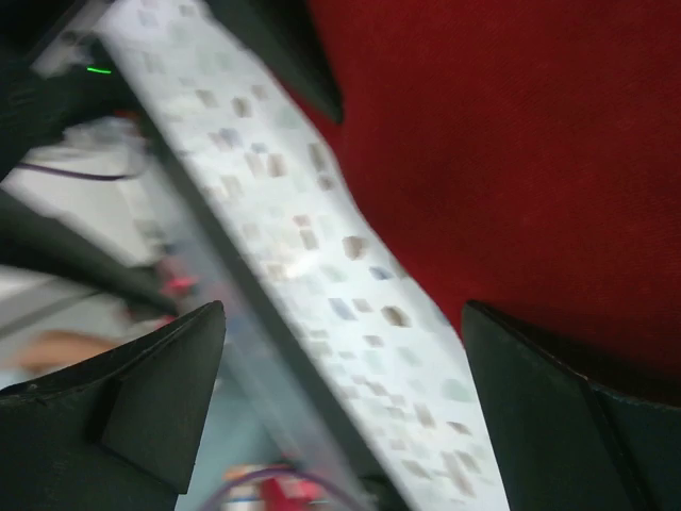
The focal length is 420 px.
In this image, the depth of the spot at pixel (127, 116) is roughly 49.5 centimeters.
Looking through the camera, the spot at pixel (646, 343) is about 9.5 centimeters away.
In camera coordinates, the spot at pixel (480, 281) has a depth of 13.2 centimeters.
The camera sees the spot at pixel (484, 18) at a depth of 8.8 centimeters.
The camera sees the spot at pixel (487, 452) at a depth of 19.5 centimeters.
